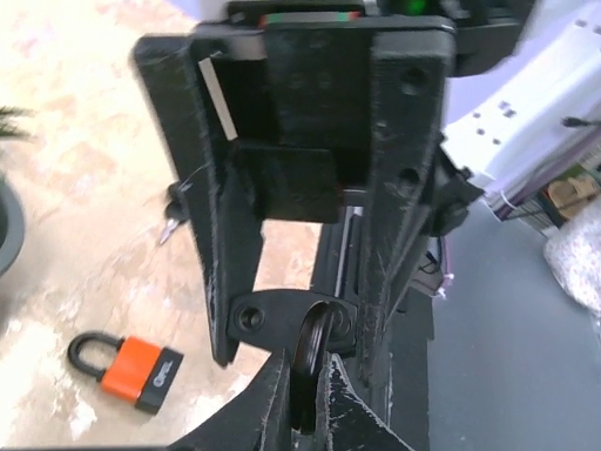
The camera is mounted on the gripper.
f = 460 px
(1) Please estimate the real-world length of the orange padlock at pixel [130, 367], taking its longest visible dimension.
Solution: ~7.2 centimetres
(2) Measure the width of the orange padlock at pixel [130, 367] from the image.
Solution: ~4.1 centimetres
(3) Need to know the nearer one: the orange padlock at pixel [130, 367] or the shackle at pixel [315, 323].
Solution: the shackle
